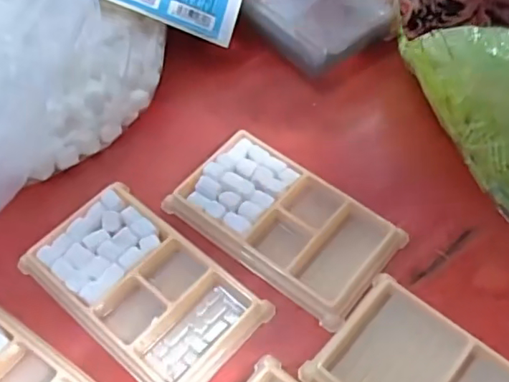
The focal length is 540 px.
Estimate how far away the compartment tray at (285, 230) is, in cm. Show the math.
Edge pixels: (202, 163), (370, 286)
Real size ≈ 12.9 cm
Size in pixels = sqrt((370 - 202)^2 + (286 - 163)^2) = 208 px
Depth = focal length * real size / size in pixels = 540 * 12.9 / 208 = 33.5 cm
